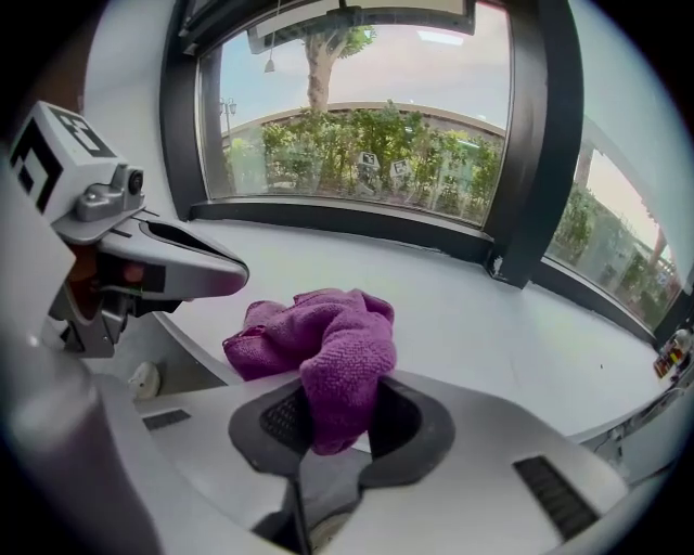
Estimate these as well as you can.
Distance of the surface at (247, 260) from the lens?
25.2 centimeters.

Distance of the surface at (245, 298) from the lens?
19.0 centimeters.

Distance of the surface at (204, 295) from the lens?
9.1 centimeters.

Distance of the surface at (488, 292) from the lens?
20.6 centimeters.

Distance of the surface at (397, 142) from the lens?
26.8 centimeters.

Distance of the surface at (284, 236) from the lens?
31.5 centimeters.

